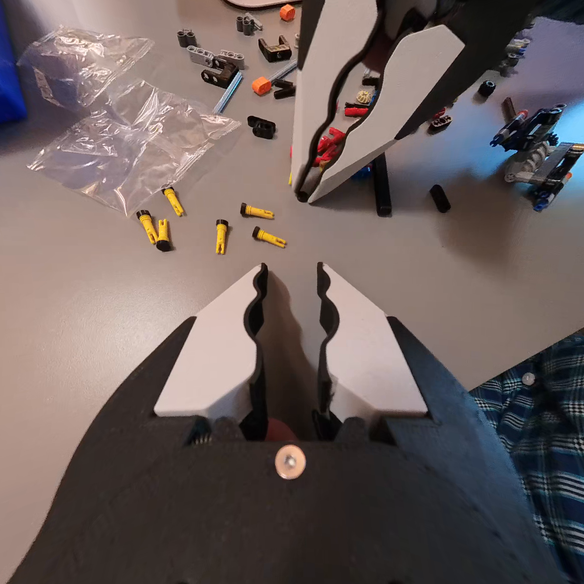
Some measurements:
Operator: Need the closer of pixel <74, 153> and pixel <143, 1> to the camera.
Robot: Pixel <74, 153> is in front.
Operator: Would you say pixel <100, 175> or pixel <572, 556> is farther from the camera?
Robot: The farther one is pixel <100, 175>.
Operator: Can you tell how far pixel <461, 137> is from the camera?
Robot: 0.217 m or so.
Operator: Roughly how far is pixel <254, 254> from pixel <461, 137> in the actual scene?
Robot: Best guess: 0.215 m.
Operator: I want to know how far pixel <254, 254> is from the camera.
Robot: It's about 0.161 m away.
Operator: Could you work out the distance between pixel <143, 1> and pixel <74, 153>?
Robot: Straight line: 0.199 m.
